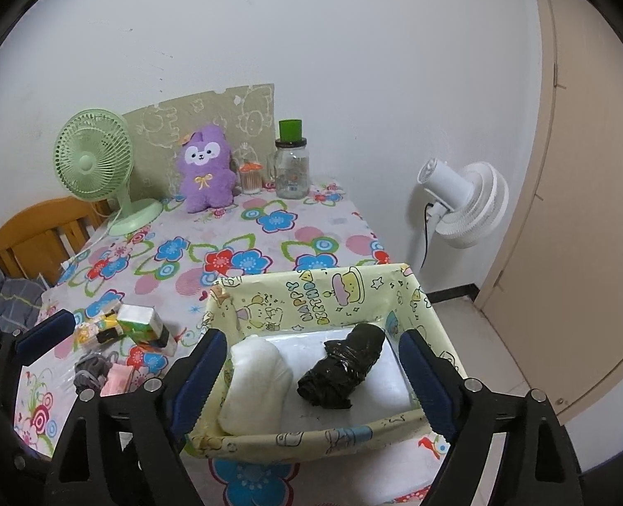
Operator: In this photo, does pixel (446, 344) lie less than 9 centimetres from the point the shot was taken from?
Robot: no
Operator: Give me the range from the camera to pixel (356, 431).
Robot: 12.3 centimetres
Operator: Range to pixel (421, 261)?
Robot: 102.9 centimetres
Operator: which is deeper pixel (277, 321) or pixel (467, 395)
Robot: pixel (277, 321)
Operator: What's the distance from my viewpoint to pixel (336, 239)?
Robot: 46.8 centimetres
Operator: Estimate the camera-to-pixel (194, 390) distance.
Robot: 7.5 centimetres
